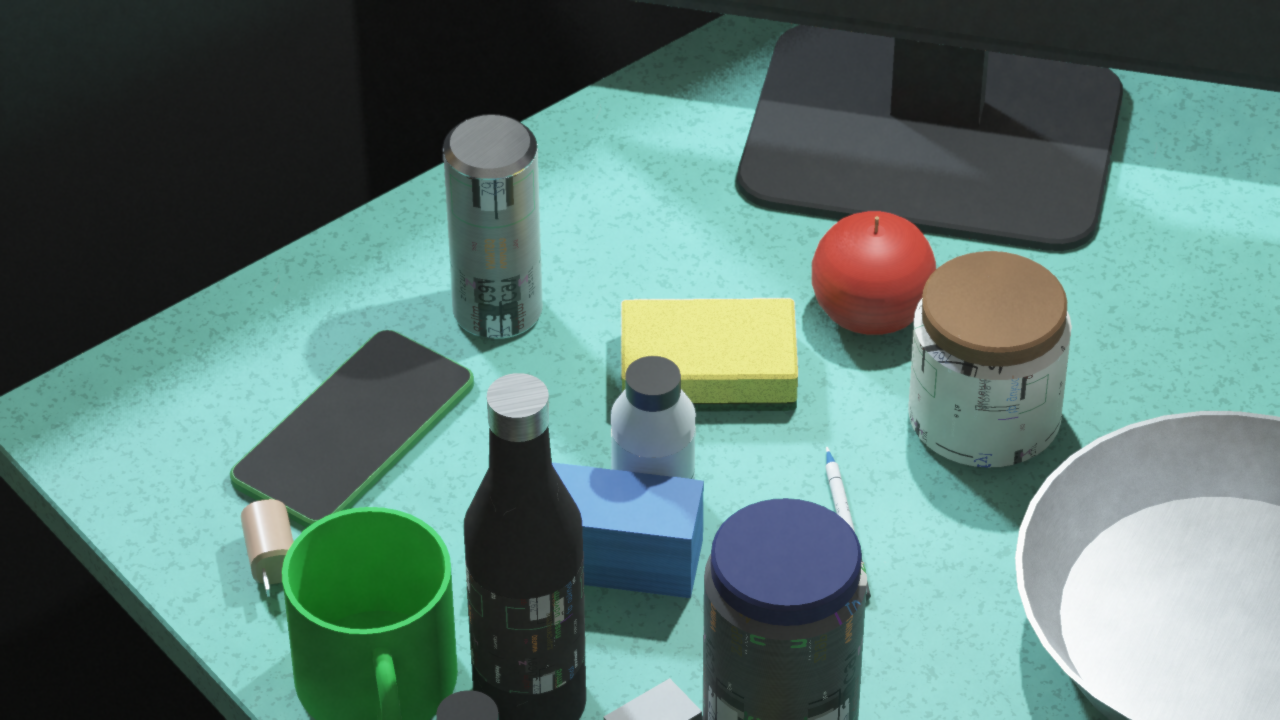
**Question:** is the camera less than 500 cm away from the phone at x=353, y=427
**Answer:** Yes

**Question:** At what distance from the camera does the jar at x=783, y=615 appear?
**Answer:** I'd say 176 cm.

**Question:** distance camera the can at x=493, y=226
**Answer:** Its depth is about 203 cm.

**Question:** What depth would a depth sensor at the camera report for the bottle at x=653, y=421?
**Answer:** I'd estimate 194 cm.

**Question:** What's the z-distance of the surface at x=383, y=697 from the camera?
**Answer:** Its depth is about 183 cm.

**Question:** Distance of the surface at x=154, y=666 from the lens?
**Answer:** Approximately 253 cm.

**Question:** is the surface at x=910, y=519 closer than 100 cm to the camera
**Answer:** No

